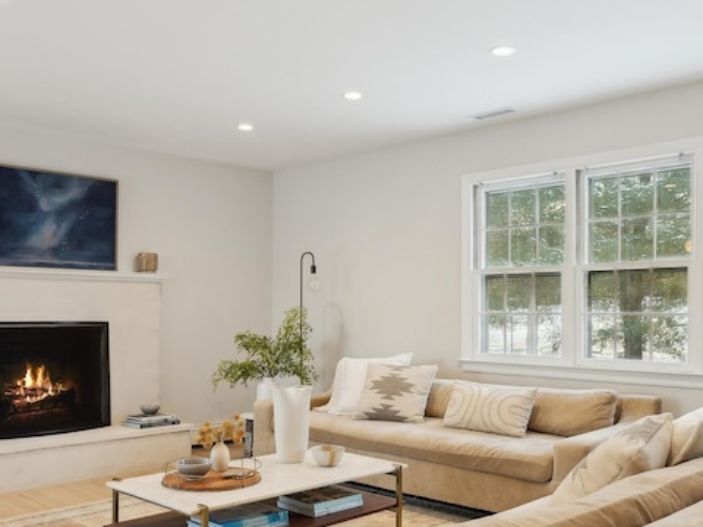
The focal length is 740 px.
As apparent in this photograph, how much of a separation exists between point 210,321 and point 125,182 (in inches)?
54.3

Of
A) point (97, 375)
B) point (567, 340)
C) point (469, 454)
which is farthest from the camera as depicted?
point (97, 375)

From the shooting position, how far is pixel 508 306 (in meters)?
5.24

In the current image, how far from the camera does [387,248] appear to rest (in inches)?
236

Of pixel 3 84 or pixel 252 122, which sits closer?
pixel 3 84

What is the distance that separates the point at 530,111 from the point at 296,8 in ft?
7.15

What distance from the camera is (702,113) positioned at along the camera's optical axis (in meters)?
4.32

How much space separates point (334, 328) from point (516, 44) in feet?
10.6

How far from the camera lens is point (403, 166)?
19.5 ft

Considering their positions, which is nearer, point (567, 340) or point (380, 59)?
point (380, 59)

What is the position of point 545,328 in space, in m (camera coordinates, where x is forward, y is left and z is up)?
(5.02, -1.33, -0.45)

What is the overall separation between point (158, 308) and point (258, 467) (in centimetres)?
293

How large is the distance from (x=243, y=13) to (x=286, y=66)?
0.72 metres

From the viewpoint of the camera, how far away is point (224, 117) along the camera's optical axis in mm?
5190

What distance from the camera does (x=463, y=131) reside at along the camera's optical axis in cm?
551

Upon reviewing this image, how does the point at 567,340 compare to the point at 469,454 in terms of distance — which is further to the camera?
the point at 567,340

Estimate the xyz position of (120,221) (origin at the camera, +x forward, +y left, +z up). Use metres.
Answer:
(6.01, 1.84, 0.32)

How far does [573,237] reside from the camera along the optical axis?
4.88 meters

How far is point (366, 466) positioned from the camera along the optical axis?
11.5ft

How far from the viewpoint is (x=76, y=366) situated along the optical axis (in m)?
5.65

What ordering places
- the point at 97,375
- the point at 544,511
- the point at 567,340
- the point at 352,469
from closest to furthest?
1. the point at 544,511
2. the point at 352,469
3. the point at 567,340
4. the point at 97,375

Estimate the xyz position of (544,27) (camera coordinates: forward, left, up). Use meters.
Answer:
(3.55, -0.91, 1.10)

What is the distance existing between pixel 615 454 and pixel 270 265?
508cm
